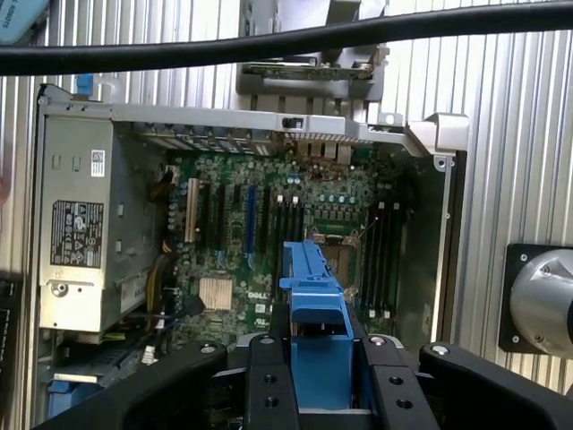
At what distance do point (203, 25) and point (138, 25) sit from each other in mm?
93

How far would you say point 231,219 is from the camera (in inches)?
19.35

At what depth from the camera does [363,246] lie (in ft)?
1.610

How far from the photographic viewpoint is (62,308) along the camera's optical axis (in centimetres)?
34.8

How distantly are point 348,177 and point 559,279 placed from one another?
30.6cm

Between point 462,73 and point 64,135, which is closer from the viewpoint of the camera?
point 64,135

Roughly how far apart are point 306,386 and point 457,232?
277 mm

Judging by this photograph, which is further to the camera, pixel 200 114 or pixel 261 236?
pixel 261 236

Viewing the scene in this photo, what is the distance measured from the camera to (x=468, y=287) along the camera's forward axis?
1.669 feet

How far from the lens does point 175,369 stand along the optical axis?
0.091 metres

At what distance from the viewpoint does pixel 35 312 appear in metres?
0.346

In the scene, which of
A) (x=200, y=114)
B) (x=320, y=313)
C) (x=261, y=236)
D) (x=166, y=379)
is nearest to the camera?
(x=166, y=379)

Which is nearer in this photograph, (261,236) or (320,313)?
(320,313)

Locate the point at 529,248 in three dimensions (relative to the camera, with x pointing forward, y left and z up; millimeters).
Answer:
(502, -350, -43)

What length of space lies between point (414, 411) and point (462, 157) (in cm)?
31.2

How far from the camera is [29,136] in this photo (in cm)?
51.2

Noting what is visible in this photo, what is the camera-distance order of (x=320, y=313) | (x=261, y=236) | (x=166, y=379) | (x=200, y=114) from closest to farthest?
(x=166, y=379) → (x=320, y=313) → (x=200, y=114) → (x=261, y=236)

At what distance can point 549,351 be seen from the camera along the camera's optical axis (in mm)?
480

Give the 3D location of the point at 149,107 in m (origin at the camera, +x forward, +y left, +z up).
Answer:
(0.333, 0.130, 0.106)

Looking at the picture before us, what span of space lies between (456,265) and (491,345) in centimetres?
26.5

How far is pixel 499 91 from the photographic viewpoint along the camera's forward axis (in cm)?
49.6

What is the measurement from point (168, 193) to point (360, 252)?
0.909 ft

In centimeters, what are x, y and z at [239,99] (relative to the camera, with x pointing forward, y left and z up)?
(49.6, 6.6, 16.8)
